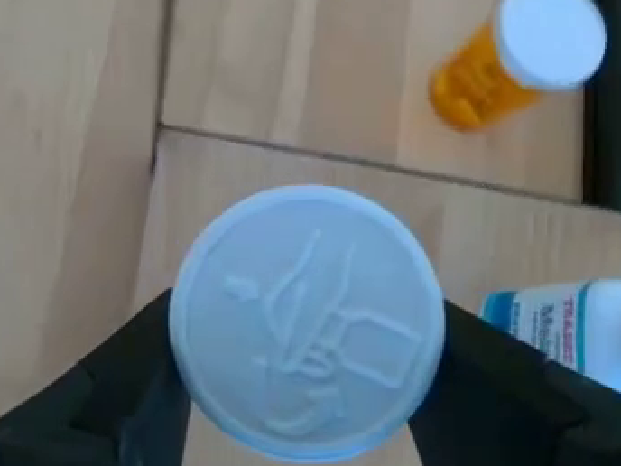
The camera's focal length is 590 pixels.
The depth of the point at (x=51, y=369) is 22 centimetres.
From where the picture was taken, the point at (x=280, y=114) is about 27 centimetres away.
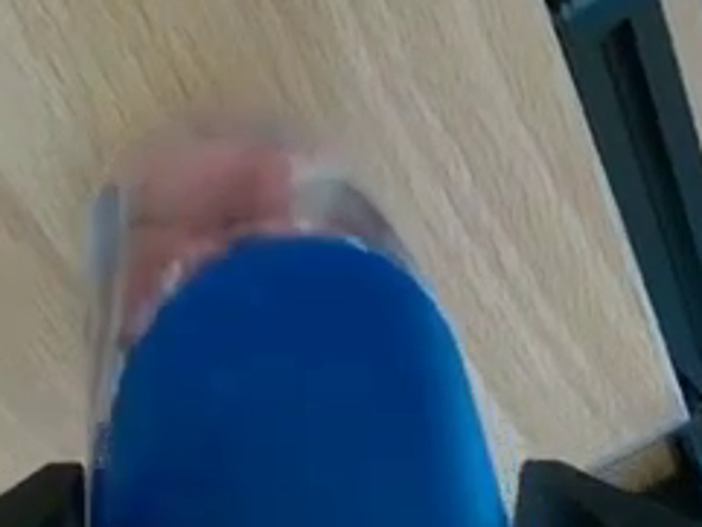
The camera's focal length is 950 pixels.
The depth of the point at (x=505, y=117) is 16 centimetres.
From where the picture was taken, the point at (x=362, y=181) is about 16 centimetres away.
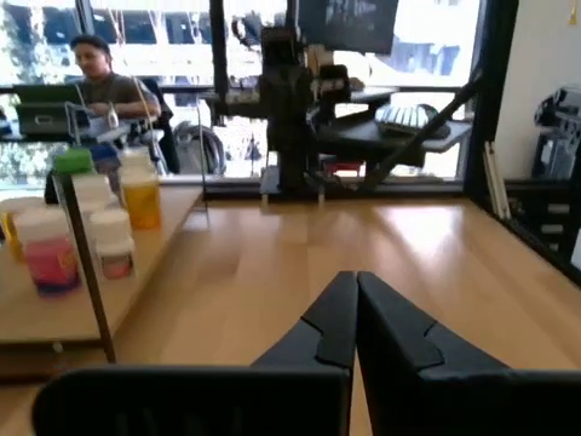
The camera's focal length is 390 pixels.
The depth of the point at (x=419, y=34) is 244 centimetres.
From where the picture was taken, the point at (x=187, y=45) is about 255 centimetres away.
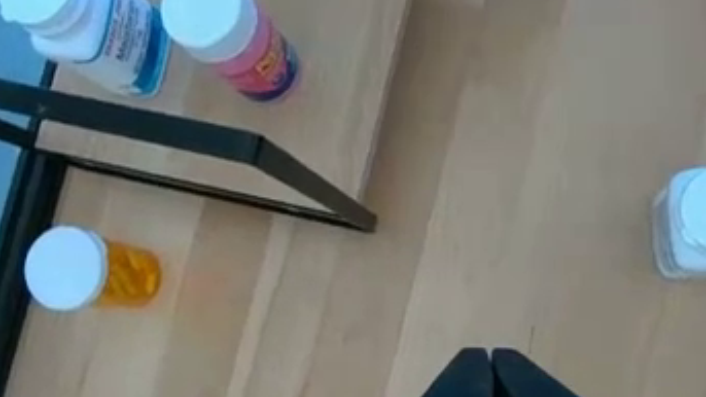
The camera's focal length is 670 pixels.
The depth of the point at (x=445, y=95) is 41 centimetres.
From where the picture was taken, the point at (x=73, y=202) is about 45 centimetres away.
